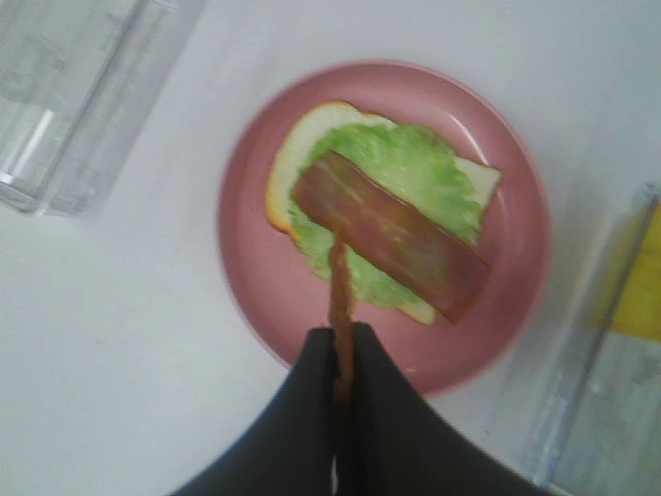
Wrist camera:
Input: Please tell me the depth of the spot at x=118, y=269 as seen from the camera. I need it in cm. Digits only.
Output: 35
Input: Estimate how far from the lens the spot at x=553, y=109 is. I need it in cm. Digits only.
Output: 36
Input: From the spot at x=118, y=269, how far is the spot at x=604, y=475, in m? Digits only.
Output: 0.34
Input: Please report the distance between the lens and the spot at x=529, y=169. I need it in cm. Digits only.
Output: 32
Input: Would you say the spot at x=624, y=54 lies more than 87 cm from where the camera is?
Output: no
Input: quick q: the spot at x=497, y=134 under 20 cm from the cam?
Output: no
